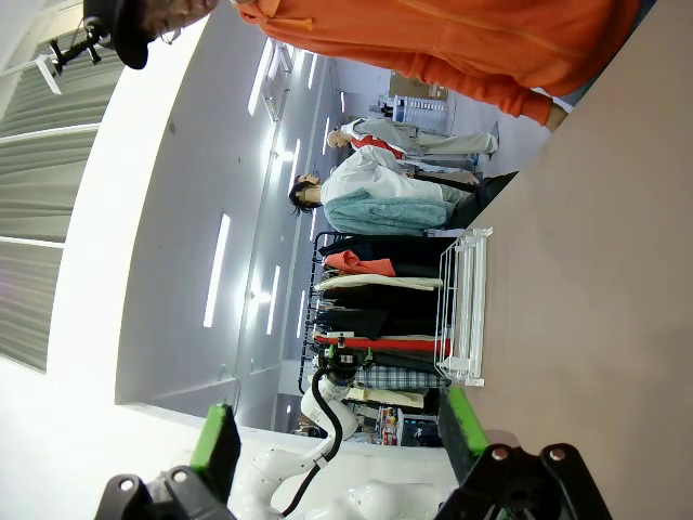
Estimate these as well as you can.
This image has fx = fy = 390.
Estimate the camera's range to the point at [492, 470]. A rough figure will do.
87 millimeters.

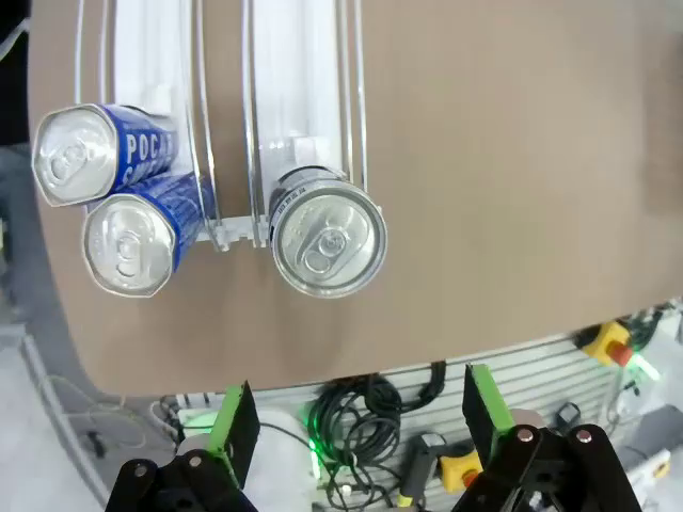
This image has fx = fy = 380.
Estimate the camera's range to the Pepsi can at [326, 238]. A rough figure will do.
176 millimeters.

